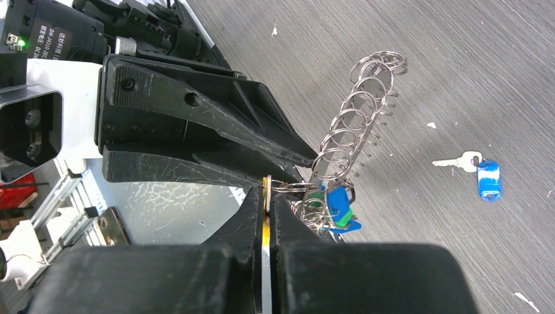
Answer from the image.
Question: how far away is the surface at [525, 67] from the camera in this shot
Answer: About 0.321 m.

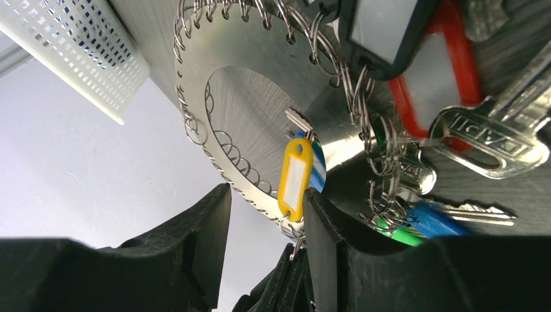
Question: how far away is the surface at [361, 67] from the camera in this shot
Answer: About 0.085 m.

